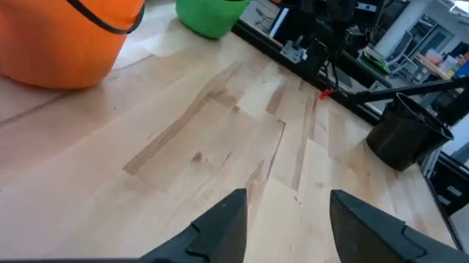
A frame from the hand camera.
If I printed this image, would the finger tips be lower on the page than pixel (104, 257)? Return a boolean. False.
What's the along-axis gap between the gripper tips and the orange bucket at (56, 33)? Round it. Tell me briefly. 14 cm in the pointing direction.
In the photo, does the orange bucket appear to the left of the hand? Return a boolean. True
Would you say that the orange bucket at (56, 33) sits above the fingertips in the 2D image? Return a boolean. True.
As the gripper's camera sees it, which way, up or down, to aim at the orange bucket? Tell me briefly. I'd say up.
